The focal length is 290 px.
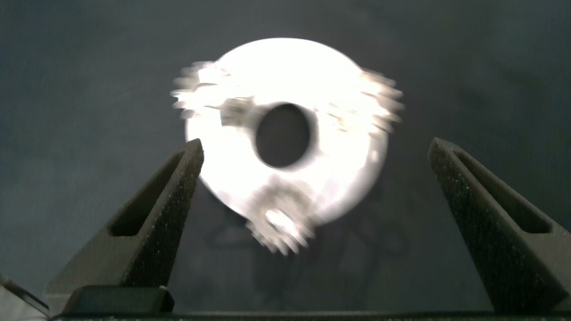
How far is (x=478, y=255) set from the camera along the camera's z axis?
0.304 ft

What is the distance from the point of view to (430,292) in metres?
0.241

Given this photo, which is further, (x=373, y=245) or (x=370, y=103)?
(x=373, y=245)

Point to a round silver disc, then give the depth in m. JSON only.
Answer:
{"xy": [344, 183], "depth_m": 0.216}

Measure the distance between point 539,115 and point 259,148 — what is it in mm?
209

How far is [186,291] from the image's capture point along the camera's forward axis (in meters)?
0.241

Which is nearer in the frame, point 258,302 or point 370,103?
point 370,103

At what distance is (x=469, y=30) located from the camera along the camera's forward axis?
0.202 m

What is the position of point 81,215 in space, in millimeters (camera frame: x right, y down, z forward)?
(-165, 43, 229)

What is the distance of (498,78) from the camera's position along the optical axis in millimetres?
208

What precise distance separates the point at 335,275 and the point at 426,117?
0.144m

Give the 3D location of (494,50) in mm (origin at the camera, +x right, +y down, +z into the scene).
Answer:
(146, -79, 204)

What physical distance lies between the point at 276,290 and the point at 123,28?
230mm

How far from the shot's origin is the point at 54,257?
0.771ft

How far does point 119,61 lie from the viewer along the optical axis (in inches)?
8.14

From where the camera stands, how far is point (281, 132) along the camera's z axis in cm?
21.3

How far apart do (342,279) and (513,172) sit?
0.157m

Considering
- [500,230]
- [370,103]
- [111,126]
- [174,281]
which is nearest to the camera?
[500,230]
